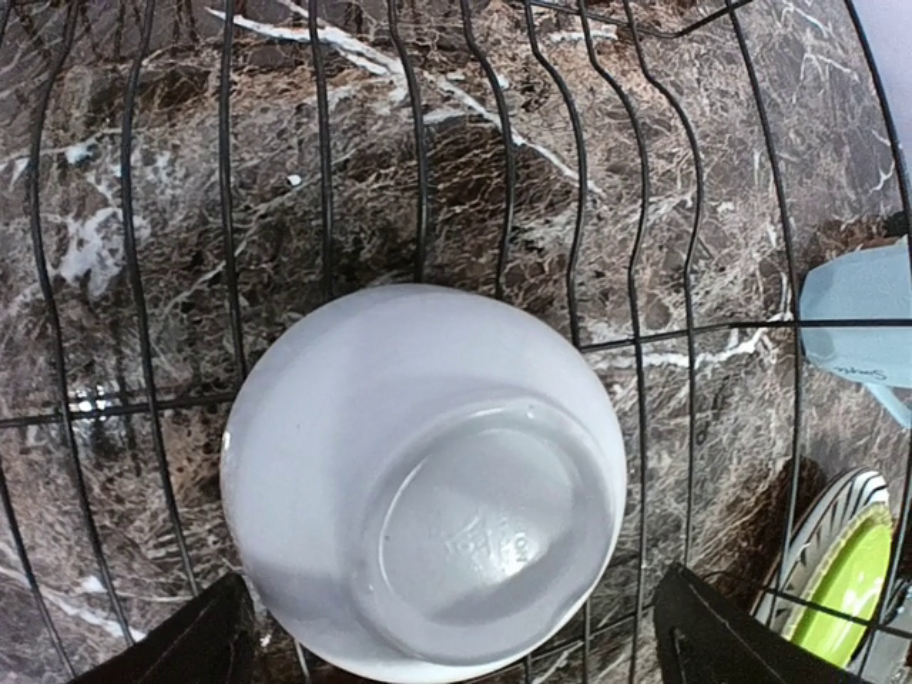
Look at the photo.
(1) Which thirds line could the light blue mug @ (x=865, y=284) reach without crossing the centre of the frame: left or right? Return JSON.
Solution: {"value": "right"}
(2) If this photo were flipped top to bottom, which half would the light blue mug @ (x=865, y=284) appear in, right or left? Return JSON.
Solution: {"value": "right"}
